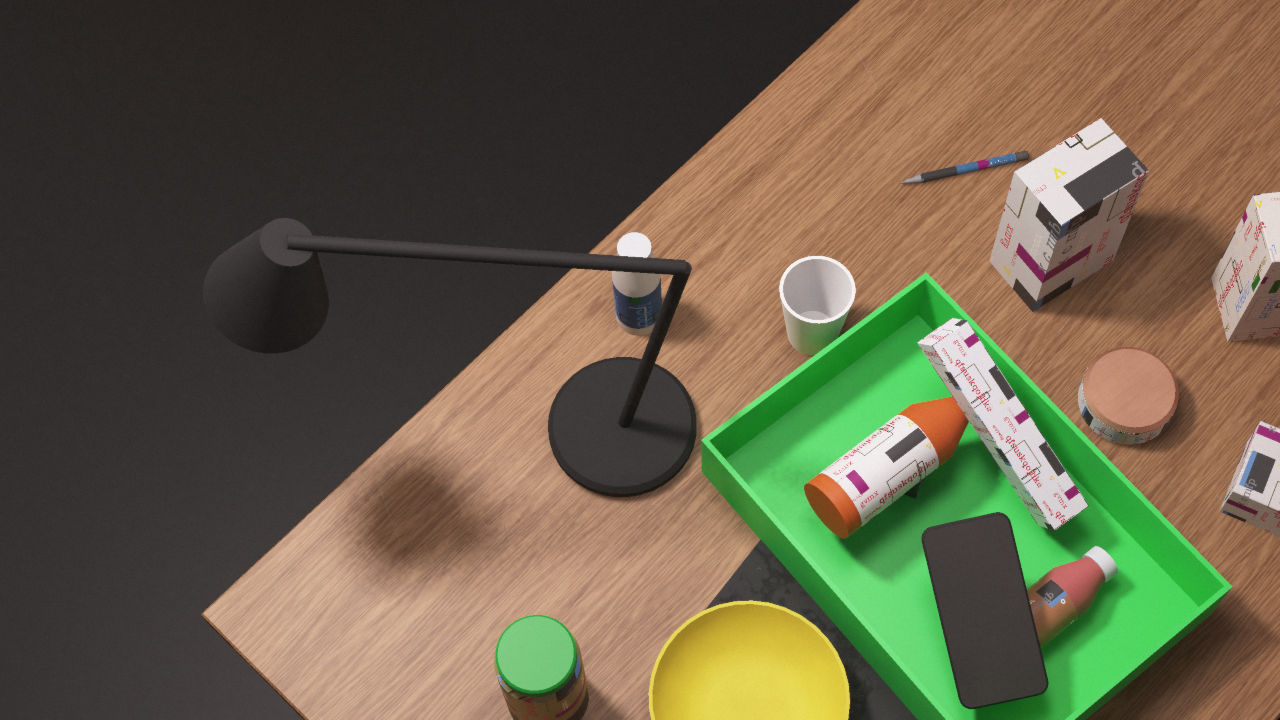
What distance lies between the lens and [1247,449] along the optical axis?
1.70 m

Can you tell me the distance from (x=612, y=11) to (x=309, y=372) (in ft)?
2.38

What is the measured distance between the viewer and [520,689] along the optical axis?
1524 millimetres

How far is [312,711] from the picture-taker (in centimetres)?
166.1

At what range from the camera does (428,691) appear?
5.462 ft

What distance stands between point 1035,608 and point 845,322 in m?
0.33

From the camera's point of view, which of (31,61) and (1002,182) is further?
(31,61)

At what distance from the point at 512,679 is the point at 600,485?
0.25 metres

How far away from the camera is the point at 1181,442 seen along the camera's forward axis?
1.74 meters

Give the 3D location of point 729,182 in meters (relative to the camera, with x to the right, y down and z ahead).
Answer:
(0.087, -0.172, 1.869)

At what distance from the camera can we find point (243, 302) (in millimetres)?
1438

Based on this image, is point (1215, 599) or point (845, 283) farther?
point (845, 283)

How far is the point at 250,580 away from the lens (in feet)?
5.62

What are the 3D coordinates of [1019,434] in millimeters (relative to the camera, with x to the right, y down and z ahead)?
(322, 63, 1639)

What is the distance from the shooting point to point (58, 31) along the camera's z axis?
9.627ft

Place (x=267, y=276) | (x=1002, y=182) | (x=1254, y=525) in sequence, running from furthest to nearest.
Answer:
1. (x=1002, y=182)
2. (x=1254, y=525)
3. (x=267, y=276)

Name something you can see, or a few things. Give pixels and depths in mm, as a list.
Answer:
- jar (541,670): 1529 mm
- pen (969,167): 1858 mm

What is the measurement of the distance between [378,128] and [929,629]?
1451mm
